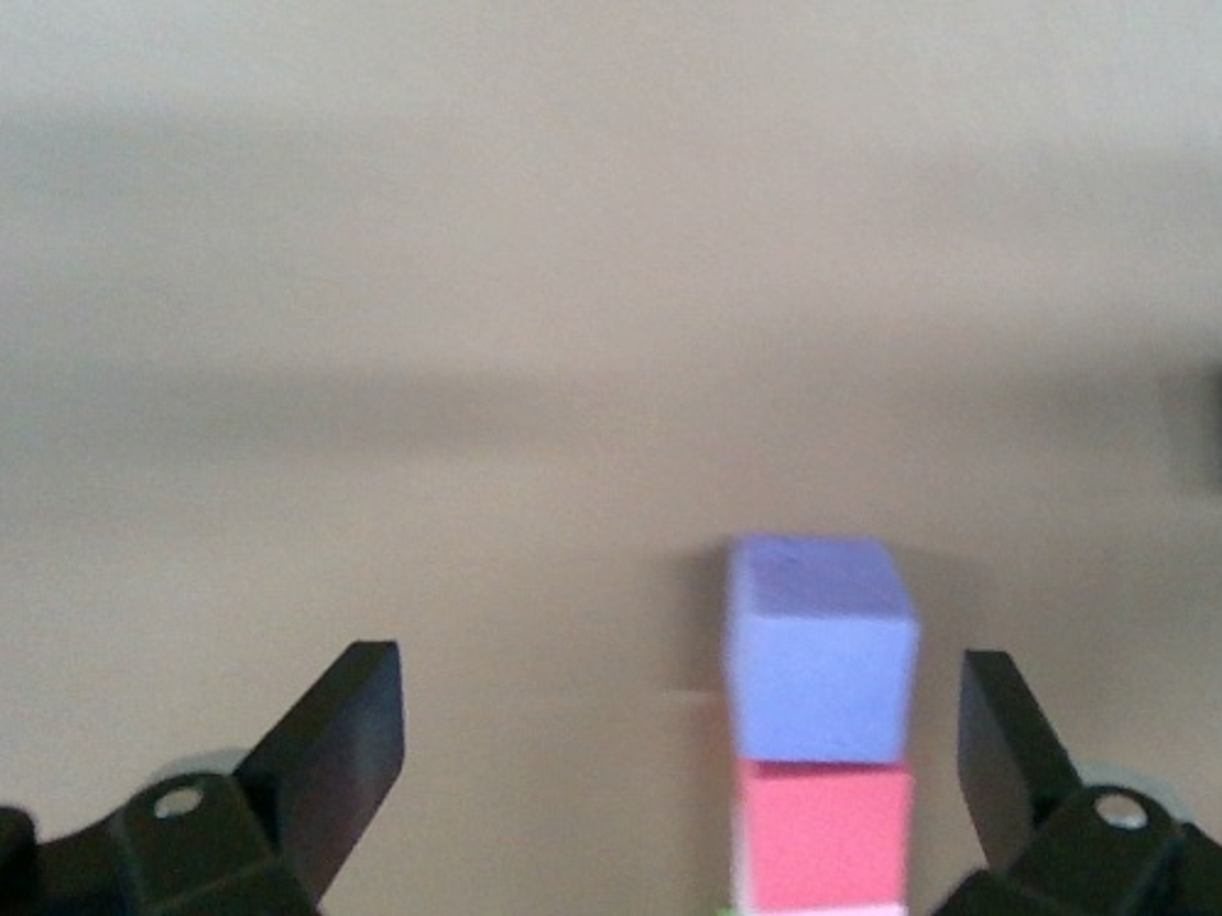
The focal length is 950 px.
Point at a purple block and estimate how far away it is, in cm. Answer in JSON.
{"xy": [819, 628], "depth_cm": 32.9}
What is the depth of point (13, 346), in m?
0.339
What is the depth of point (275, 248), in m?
0.339
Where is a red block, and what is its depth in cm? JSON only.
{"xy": [824, 824], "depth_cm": 35.3}
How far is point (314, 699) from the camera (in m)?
0.128
